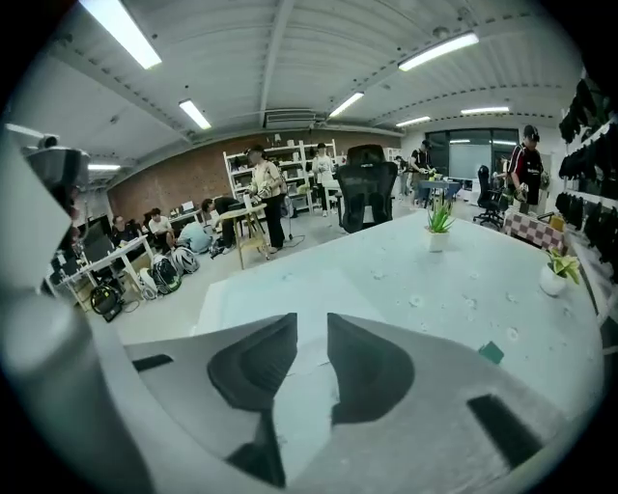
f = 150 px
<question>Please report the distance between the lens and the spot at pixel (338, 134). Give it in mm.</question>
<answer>It's about 3944 millimeters away.</answer>
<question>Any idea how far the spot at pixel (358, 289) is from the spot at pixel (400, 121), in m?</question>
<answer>Around 6.037 meters, point to point.</answer>
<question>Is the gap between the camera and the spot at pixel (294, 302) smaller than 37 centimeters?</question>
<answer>Yep</answer>
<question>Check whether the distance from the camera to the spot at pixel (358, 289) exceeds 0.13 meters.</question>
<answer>Yep</answer>
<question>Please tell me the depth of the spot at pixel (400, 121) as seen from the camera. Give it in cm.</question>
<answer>About 354.1 centimeters from the camera.</answer>
